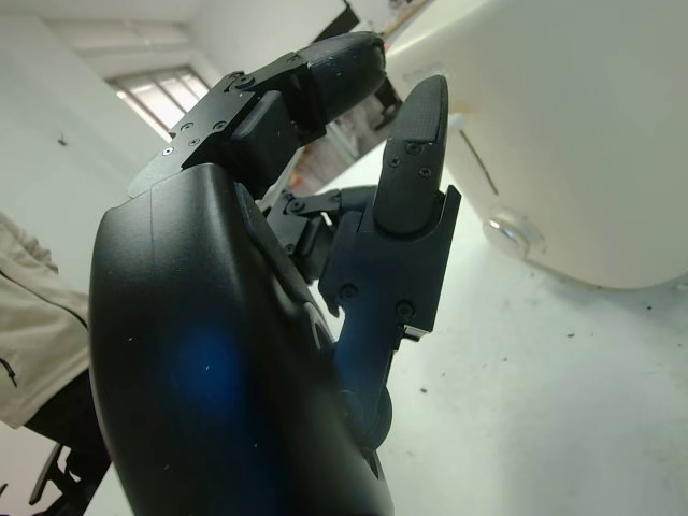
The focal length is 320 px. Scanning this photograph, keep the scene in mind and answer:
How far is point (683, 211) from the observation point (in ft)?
0.36

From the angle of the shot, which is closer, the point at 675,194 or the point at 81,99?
the point at 675,194

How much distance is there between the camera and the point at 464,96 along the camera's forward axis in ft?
0.43

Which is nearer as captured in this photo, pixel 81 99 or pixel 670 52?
pixel 670 52

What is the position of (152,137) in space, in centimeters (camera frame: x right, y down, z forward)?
(-156.3, -96.0, 271.3)

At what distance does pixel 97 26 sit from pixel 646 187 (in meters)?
4.02

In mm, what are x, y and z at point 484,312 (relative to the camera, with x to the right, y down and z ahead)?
(96, 40, 205)

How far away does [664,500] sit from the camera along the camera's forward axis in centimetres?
9.7

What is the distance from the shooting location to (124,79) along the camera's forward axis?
9.699ft

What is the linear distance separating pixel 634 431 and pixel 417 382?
4.20 inches

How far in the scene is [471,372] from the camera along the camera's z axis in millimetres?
182

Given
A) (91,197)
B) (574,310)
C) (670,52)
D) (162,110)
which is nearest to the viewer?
(670,52)

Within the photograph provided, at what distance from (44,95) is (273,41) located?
2.38 meters

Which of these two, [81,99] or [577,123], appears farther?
[81,99]

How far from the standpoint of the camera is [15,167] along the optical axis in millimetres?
1833

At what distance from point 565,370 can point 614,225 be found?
0.07 m

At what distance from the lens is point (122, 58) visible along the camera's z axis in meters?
2.92

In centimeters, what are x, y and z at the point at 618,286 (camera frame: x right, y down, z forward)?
(13.2, 1.7, 14.7)

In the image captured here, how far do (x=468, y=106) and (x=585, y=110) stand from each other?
44 mm

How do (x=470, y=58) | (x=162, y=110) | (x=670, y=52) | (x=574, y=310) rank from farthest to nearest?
1. (x=162, y=110)
2. (x=574, y=310)
3. (x=470, y=58)
4. (x=670, y=52)

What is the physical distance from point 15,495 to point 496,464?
186.8 cm

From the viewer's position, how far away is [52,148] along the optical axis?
203.4 cm

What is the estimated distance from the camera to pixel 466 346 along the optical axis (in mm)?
197
